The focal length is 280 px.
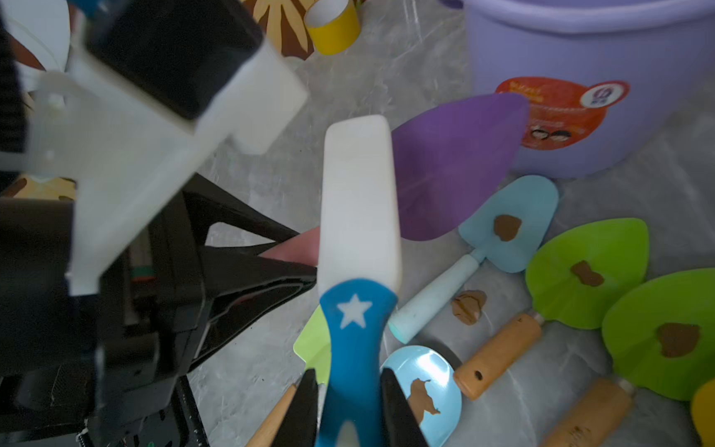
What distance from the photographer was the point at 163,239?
3.90 inches

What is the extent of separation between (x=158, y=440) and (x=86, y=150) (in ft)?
1.228

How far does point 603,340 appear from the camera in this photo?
9.23 inches

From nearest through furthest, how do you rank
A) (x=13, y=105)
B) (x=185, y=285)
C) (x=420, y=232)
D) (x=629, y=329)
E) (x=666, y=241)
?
(x=13, y=105) < (x=185, y=285) < (x=420, y=232) < (x=629, y=329) < (x=666, y=241)

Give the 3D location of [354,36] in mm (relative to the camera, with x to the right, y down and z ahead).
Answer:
(-7, -306, 494)

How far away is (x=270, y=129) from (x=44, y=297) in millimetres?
83

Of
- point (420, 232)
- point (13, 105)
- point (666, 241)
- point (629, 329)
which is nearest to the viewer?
point (13, 105)

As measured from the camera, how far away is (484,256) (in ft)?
0.918

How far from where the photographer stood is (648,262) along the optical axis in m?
0.247

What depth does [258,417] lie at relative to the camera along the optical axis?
0.292 meters

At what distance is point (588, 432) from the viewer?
0.195m

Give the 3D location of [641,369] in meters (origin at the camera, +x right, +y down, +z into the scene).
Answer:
(0.212, 0.102, 0.218)

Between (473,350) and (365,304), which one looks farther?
(473,350)

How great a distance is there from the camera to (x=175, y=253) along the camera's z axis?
97 millimetres

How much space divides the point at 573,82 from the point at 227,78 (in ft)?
0.703

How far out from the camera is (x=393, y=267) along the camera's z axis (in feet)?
0.344

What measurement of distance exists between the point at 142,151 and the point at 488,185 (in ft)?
0.516

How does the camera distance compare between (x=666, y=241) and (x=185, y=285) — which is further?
(x=666, y=241)

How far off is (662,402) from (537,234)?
13.6cm

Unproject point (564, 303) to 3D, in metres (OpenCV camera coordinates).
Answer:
(0.178, 0.065, 0.250)

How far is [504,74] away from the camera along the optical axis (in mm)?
212

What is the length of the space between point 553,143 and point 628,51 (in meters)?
0.090
